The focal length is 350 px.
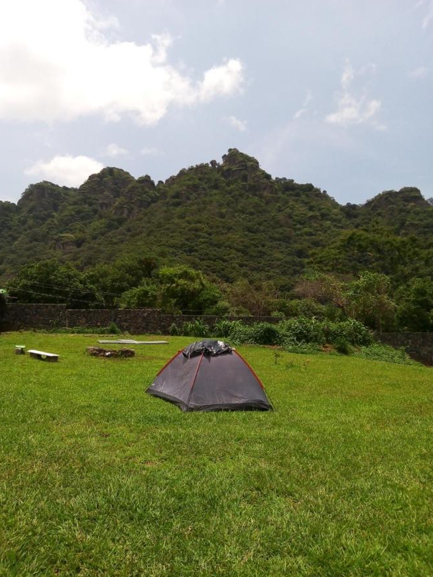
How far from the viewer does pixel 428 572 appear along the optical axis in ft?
7.61

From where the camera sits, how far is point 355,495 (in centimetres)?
333

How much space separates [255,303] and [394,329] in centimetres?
1109

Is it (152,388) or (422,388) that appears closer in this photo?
(152,388)

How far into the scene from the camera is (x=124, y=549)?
2.49 metres

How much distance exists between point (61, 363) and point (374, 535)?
9.77 metres

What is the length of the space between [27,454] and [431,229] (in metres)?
56.5

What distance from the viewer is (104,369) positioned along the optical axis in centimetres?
981

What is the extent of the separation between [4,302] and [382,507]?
2122cm

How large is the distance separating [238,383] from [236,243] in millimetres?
56087

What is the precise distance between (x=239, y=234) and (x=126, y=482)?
63398mm

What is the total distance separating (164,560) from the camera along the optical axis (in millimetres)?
2400

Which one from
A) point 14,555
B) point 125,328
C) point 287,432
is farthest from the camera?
point 125,328

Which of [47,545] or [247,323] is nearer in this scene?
[47,545]

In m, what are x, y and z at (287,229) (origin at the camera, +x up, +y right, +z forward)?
(11.25, 13.61, 67.07)

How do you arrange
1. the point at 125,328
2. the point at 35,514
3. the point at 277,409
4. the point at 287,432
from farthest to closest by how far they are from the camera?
the point at 125,328
the point at 277,409
the point at 287,432
the point at 35,514

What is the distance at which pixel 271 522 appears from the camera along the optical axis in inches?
113

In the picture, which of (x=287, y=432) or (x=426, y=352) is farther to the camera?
(x=426, y=352)

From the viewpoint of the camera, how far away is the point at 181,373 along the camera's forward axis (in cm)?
677

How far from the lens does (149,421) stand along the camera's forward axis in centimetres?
534

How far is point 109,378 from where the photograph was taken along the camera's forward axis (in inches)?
334

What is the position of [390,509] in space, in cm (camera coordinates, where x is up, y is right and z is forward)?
(-195, 153, 310)

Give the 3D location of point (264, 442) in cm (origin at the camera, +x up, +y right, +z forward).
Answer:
(-204, 63, 465)
